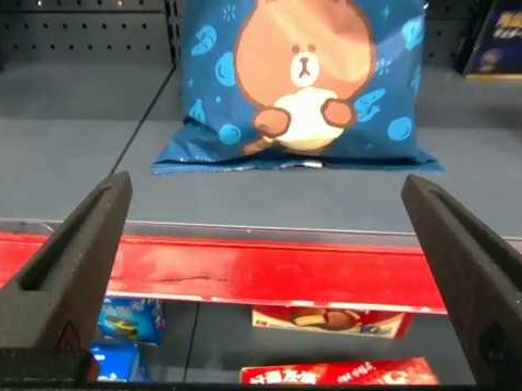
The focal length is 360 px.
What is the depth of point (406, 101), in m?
0.220
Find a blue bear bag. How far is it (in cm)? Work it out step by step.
Pixel: (302, 71)
Endpoints: (183, 86), (419, 83)
Span in the image = √((419 - 183)² + (86 - 83)²) = 236 px
True span ≈ 15.3 cm
Depth = focal length × true span / span in the image = 360 × 15.3 / 236 = 23.3 cm
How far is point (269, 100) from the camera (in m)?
0.218
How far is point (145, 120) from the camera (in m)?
0.325
